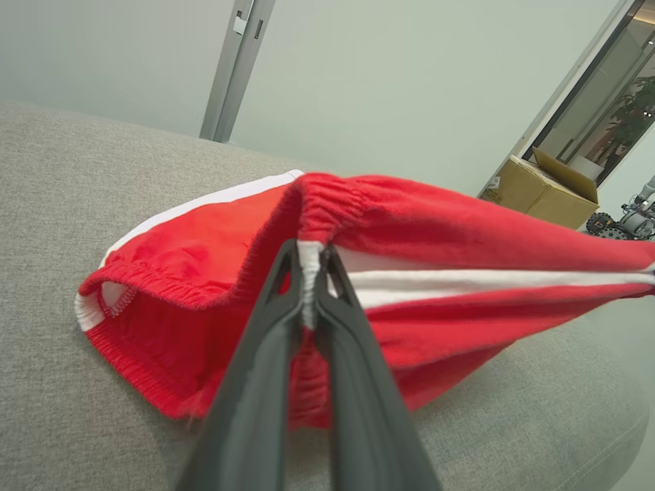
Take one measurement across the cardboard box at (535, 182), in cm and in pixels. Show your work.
Physical size ≈ 35.6 cm
Endpoints: (501, 170), (598, 206)
Size in pixels = √((598 - 501)² + (206 - 170)²) = 103 px
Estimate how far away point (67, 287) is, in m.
0.194
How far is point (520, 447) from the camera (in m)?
0.253
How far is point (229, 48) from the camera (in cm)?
65.4
